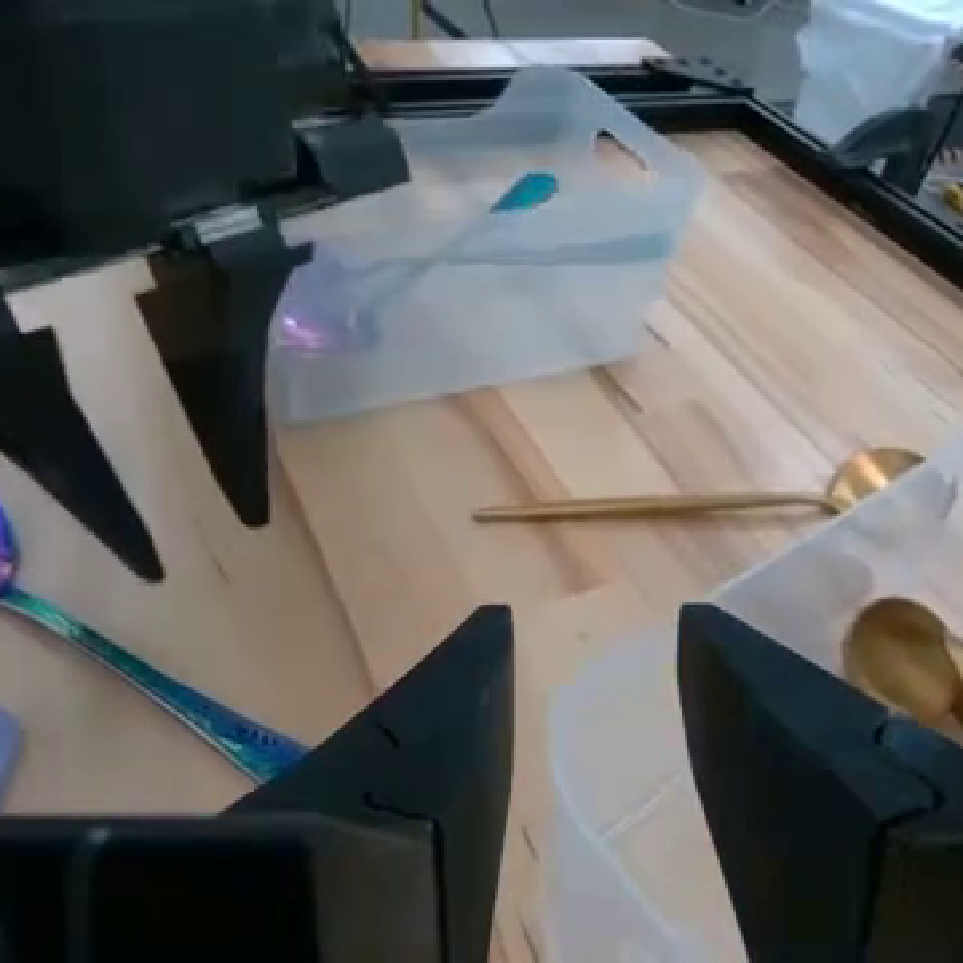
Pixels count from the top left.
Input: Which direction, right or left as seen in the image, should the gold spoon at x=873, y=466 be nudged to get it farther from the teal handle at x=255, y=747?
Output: right
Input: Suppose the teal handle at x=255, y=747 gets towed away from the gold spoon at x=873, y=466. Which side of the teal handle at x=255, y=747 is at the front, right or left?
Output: left
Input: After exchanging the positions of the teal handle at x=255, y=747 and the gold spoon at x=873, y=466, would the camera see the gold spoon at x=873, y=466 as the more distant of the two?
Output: no
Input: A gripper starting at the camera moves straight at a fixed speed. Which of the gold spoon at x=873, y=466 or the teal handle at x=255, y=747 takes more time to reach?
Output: the gold spoon
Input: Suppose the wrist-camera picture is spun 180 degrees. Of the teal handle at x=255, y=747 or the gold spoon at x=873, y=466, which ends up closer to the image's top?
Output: the teal handle
